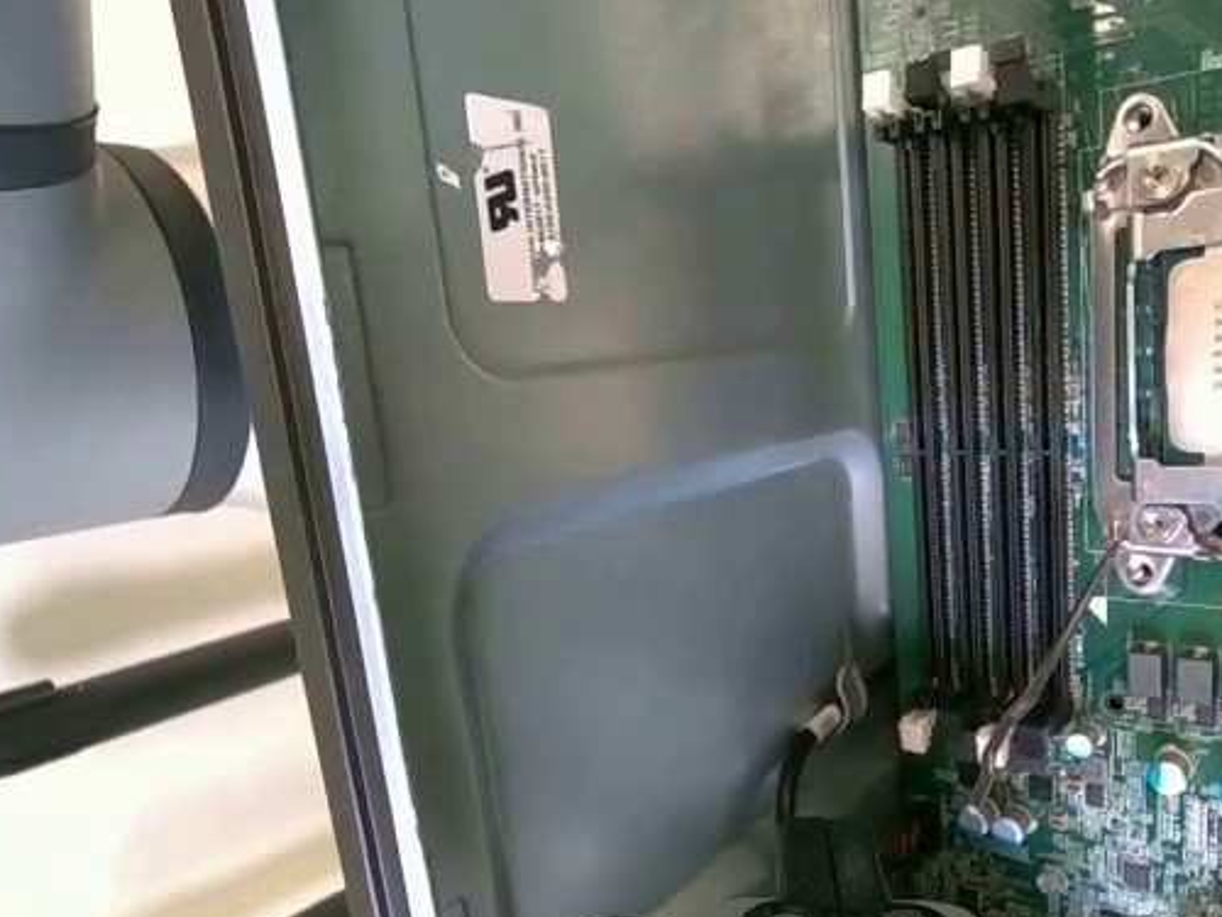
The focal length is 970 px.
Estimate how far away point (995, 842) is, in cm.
25.4
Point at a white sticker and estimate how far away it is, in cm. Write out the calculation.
Position in the image: (514, 184)
Endpoints: (505, 102), (527, 301)
Size in pixels = sqrt((527 - 505)^2 + (301 - 102)^2) = 200 px
True size ≈ 3.0 cm
Depth = focal length * true size / size in pixels = 970 * 3.0 / 200 = 14.6 cm
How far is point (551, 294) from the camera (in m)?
0.158
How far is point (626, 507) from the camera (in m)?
0.179
